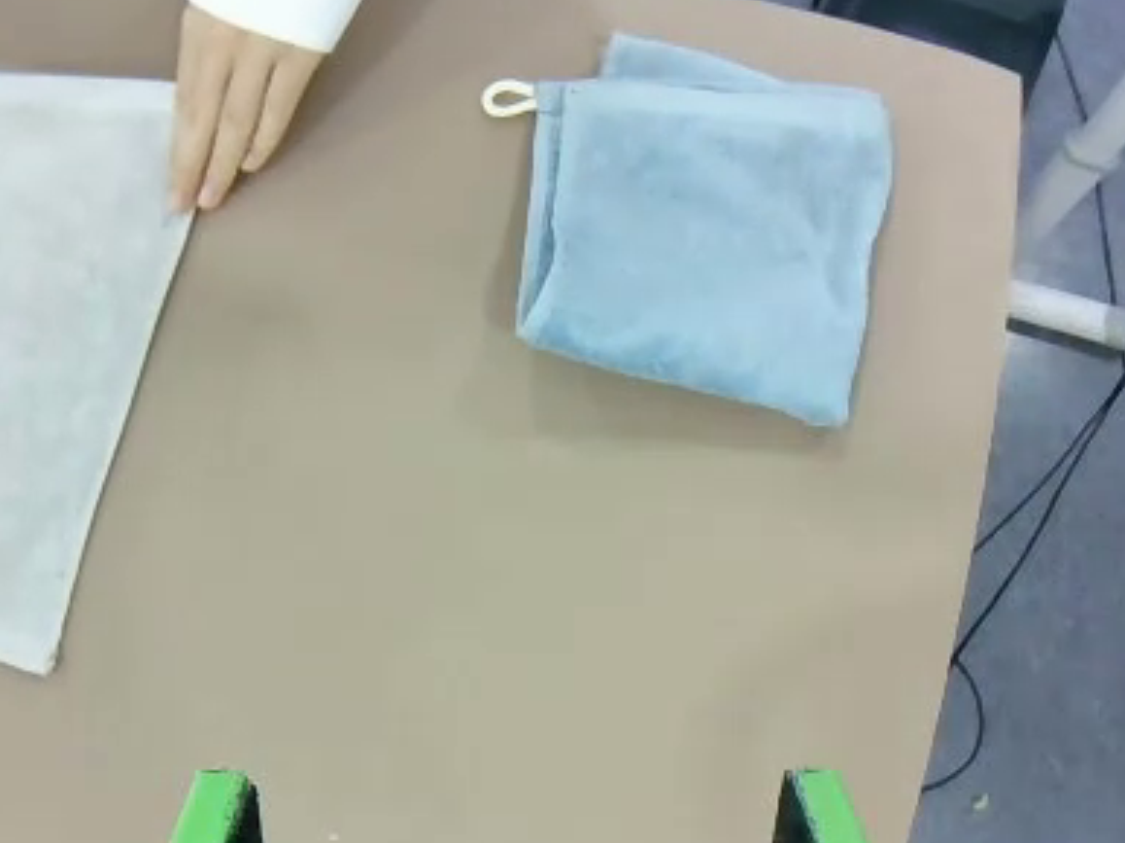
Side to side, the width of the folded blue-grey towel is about 17.6cm.
